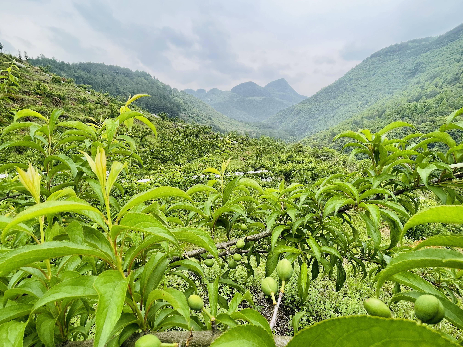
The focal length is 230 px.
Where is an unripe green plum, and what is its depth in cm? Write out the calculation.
Pixel: (429, 309)
Endpoints: (416, 299), (441, 319)
Size in the image = √((441 - 416)² + (319 - 299)²) = 32 px
Physical size ≈ 3.0 cm
Depth = focal length × physical size / size in the image = 230 × 3.0 / 32 = 21.6 cm
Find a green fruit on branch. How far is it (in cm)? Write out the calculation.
Pixel: (284, 272)
Endpoints: (283, 292), (284, 259)
Size in the image = √((284 - 283)² + (292 - 259)²) = 33 px
Physical size ≈ 4.2 cm
Depth = focal length × physical size / size in the image = 230 × 4.2 / 33 = 29.3 cm
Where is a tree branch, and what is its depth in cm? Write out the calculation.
Pixel: (227, 245)
Endpoints: (172, 259), (271, 233)
Size in the image = √((271 - 172)² + (259 - 233)²) = 102 px
Physical size ≈ 21.2 cm
Depth = focal length × physical size / size in the image = 230 × 21.2 / 102 = 47.8 cm
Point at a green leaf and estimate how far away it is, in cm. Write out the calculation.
Pixel: (153, 195)
Endpoints: (119, 211), (182, 190)
Size in the image = √((182 - 119)² + (211 - 190)²) = 66 px
Physical size ≈ 7.5 cm
Depth = focal length × physical size / size in the image = 230 × 7.5 / 66 = 26.1 cm
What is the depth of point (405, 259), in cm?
20.1
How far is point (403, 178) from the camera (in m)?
0.48
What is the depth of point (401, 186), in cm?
48.7
